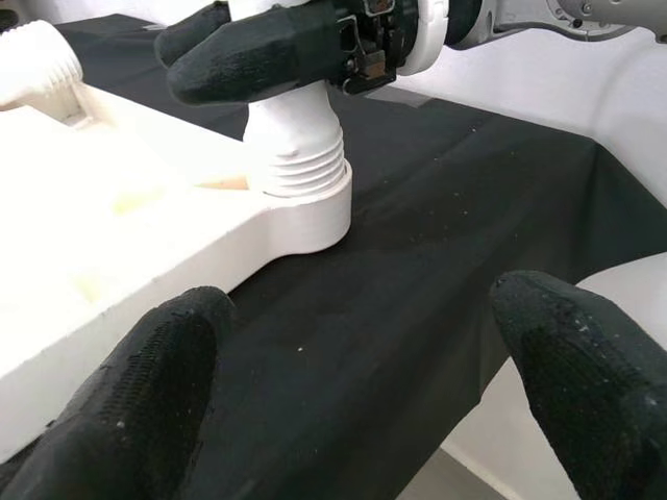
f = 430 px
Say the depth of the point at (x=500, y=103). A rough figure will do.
40 centimeters.
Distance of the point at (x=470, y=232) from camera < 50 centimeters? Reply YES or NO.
YES.
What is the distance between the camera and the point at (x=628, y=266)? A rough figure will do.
39 centimeters.
